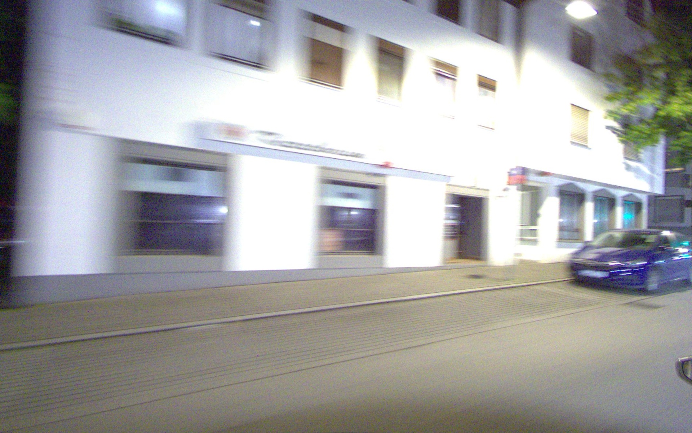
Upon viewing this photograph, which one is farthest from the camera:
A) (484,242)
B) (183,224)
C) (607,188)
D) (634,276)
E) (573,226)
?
(607,188)

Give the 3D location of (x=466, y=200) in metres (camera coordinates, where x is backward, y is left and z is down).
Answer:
(-11.98, -3.97, -0.62)

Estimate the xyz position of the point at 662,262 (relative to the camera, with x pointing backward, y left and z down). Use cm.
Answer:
(-861, -761, 100)

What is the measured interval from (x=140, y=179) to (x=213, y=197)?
4.45 ft

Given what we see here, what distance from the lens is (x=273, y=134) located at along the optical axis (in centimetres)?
780

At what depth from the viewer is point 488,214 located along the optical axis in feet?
37.8

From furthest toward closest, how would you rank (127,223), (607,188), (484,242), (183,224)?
(607,188)
(484,242)
(183,224)
(127,223)

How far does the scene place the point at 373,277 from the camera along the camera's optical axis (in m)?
8.58

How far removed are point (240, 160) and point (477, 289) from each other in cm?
585

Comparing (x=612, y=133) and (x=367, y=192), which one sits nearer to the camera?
(x=367, y=192)

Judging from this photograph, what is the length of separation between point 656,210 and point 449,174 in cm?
2238

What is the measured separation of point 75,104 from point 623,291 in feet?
38.0

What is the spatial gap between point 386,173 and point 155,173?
538 centimetres

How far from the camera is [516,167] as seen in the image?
11340mm

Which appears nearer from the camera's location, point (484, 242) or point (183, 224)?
point (183, 224)

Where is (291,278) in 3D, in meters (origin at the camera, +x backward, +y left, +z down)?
(-8.05, 1.30, 1.28)

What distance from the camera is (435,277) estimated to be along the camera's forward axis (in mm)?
8812

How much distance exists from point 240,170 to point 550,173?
11.4m

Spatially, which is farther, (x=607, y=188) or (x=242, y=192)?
(x=607, y=188)

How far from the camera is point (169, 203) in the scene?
23.3 ft

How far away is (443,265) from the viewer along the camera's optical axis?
10.4 meters

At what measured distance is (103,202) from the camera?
632 centimetres

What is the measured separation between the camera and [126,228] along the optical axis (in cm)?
673
